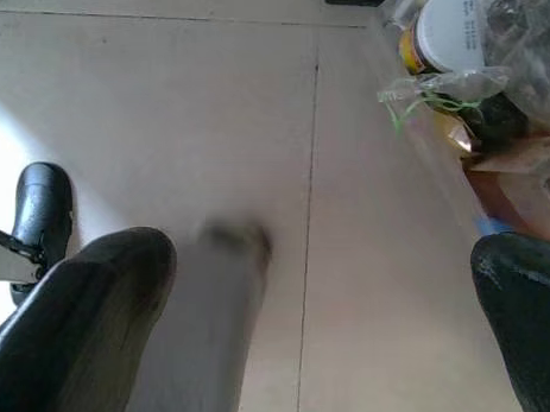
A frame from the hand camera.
viewer distance to the spot at pixel (45,46) (inches): 24.0
distance camera to the spot at pixel (36,227) (inches): 23.4
range to the spot at pixel (25,83) (inches): 24.2
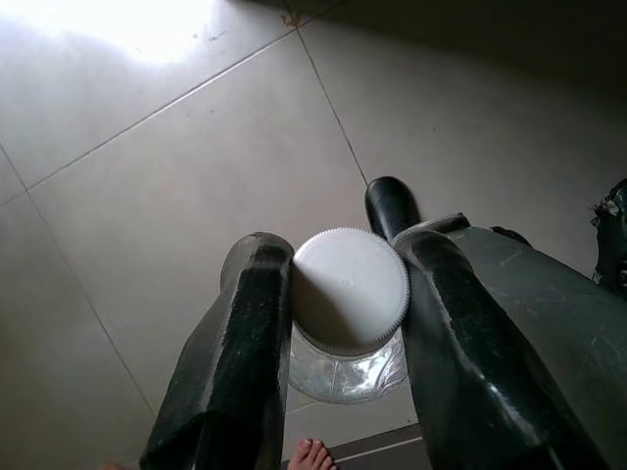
viewer distance to the spot at pixel (315,39) (inches): 23.4
distance camera to the spot at pixel (110,239) (inches): 27.8
range to the spot at pixel (343,143) (inches): 24.4
